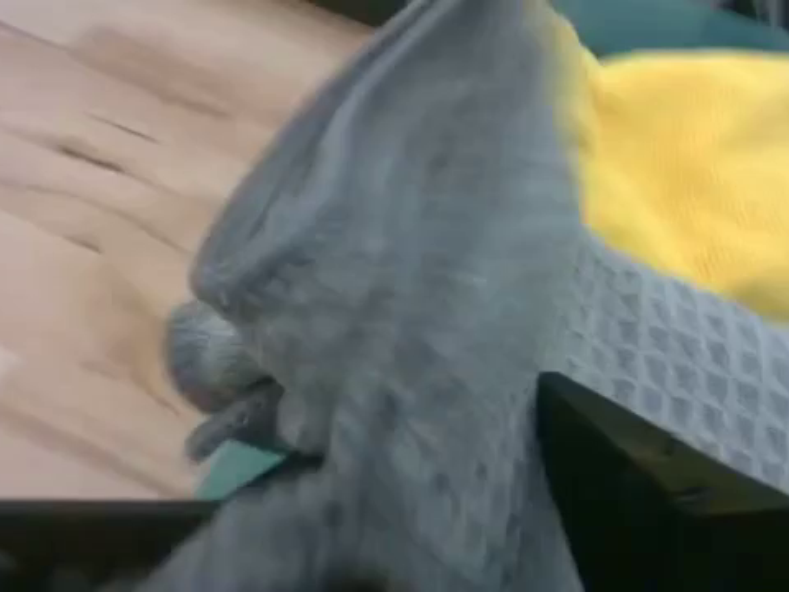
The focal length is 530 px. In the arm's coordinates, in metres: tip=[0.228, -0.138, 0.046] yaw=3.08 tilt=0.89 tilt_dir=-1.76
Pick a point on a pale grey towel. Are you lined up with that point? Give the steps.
Pale grey towel: at (421, 247)
Spot straight below the gripper: (476, 388)
Error right in the picture: about -0.013 m
Error up in the picture: about 0.026 m
Picture right, in the arm's axes = (cos(yaw), sin(yaw)) = (cos(3.08), sin(3.08)) = (-0.998, 0.062)
Picture up, in the arm's axes = (-sin(yaw), cos(yaw)) = (-0.062, -0.998)
Move = error right * picture right + error up * picture up = -0.013 * (-0.998, 0.062) + 0.026 * (-0.062, -0.998) = (0.011, -0.027) m
New position = tip + move = (0.228, -0.138) + (0.011, -0.027) = (0.239, -0.165) m
Distance to move = sqrt(0.011^2 + (-0.027)^2) = 0.029 m
Lined up (within 0.02 m)? 0.029 >= 0.02, so no
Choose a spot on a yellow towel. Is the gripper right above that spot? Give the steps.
Yellow towel: at (733, 181)
Spot straight below the gripper: (476, 388)
Error right in the picture: about 0.090 m
Error up in the picture: about 0.078 m
Picture right, in the arm's axes = (cos(yaw), sin(yaw)) = (cos(3.08), sin(3.08)) = (-0.998, 0.062)
Picture up, in the arm's axes = (-sin(yaw), cos(yaw)) = (-0.062, -0.998)
Move = error right * picture right + error up * picture up = 0.090 * (-0.998, 0.062) + 0.078 * (-0.062, -0.998) = (-0.095, -0.072) m
New position = tip + move = (0.228, -0.138) + (-0.095, -0.072) = (0.133, -0.210) m
Distance to move = sqrt((-0.095)^2 + (-0.072)^2) = 0.119 m
Lined up (within 0.02 m)? 0.119 >= 0.02, so no
